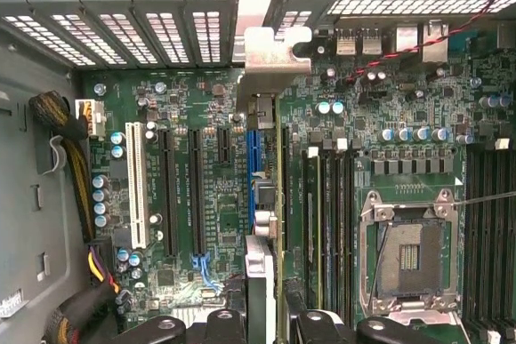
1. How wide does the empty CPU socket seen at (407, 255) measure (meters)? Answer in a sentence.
The true width of the empty CPU socket seen at (407, 255) is 0.077 meters.
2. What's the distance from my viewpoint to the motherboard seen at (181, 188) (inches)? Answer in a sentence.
The distance from the camera to the motherboard seen at (181, 188) is 9.9 inches.
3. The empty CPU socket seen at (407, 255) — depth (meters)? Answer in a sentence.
The empty CPU socket seen at (407, 255) appears at a camera distance of 0.262 meters.
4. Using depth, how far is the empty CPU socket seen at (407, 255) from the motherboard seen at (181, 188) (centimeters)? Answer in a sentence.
The distance from the empty CPU socket seen at (407, 255) to the motherboard seen at (181, 188) is 17.6 centimeters.
